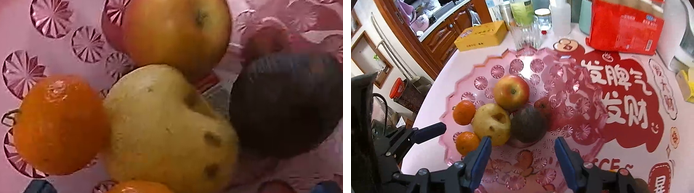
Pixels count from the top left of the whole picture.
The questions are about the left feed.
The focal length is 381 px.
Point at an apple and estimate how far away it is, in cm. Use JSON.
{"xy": [178, 24], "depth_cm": 19.4}
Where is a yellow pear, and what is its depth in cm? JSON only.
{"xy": [167, 138], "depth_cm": 15.7}
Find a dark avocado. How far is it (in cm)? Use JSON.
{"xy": [288, 105], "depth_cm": 17.5}
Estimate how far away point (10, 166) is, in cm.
15.4
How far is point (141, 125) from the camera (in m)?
0.159
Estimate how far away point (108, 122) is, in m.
0.165
